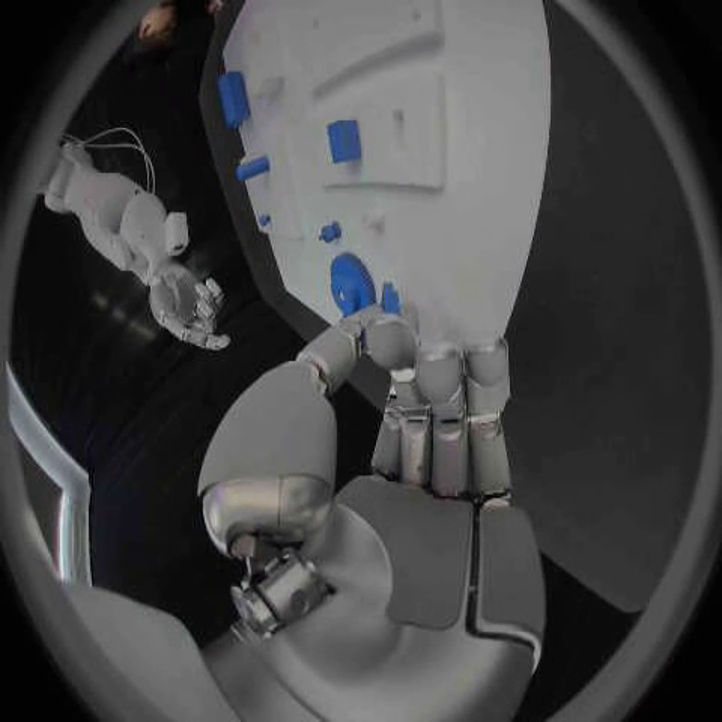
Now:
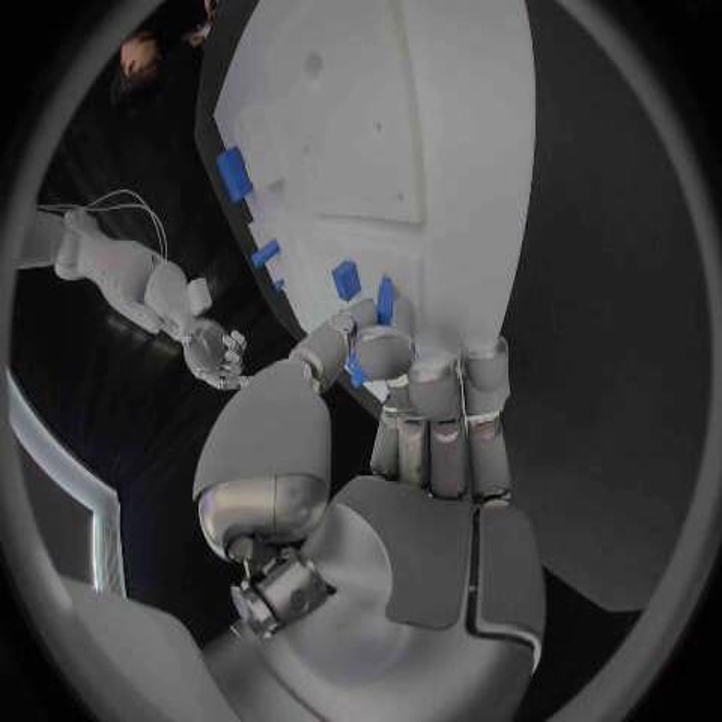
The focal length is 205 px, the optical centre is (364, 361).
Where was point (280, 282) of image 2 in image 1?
[264, 218]
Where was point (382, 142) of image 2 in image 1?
out of view
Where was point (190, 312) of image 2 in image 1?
[164, 251]
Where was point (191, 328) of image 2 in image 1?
[163, 270]
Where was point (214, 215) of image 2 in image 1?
[207, 178]
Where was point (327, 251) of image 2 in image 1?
[322, 133]
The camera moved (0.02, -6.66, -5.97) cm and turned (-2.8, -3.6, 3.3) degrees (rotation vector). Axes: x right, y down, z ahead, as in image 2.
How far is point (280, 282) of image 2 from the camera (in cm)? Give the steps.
In image 1: (264, 218)
Lens distortion: too large to triangulate
Depth by eye ≈ 30.3 cm
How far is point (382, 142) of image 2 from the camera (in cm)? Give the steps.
In image 1: out of view, so can't triangulate
Depth by eye ≈ 7.8 cm
